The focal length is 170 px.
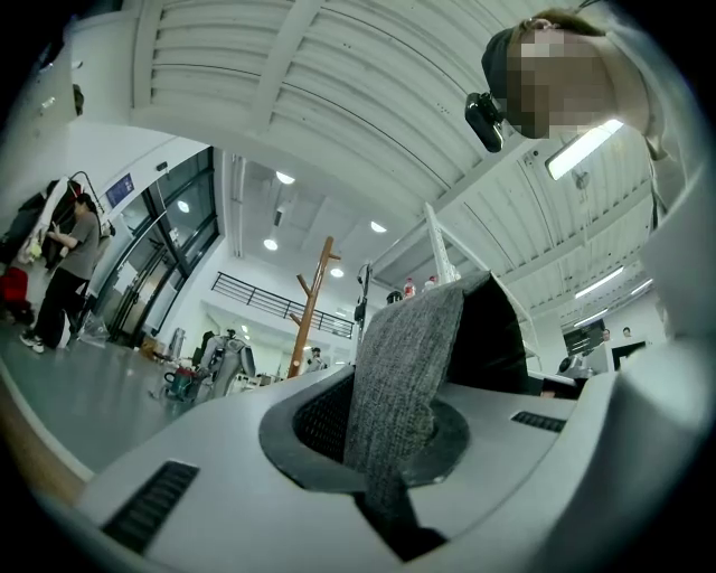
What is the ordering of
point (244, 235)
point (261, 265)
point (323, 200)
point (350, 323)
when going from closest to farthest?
point (323, 200) < point (244, 235) < point (261, 265) < point (350, 323)

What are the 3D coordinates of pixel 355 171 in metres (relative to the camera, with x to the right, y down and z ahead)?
(-0.023, -1.072, 1.426)

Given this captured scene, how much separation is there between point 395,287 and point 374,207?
83.5 cm

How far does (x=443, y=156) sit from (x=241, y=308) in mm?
6167

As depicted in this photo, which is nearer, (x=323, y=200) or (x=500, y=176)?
(x=500, y=176)

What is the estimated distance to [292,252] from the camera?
18.424 feet

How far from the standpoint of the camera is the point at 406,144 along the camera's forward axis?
1.218 m

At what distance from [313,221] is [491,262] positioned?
4.247 m

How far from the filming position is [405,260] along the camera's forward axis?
1.006 metres

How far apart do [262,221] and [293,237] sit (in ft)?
3.590

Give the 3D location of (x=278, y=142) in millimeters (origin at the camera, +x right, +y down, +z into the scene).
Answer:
(-676, -1211, 1106)

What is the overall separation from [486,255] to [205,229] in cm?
638.7

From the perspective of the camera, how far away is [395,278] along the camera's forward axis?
1170 mm

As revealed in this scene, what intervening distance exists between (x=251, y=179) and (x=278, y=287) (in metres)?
3.598

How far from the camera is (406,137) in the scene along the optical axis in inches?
45.65

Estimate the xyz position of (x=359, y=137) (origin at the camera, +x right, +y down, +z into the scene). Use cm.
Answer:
(1.8, -130.9, 121.4)

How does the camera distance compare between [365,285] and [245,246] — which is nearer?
[365,285]

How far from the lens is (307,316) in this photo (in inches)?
22.10

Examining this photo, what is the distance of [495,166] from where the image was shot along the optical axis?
106.8 cm

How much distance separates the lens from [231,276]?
4991mm

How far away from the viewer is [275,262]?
6.073m

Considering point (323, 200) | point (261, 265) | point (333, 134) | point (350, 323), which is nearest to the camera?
point (333, 134)
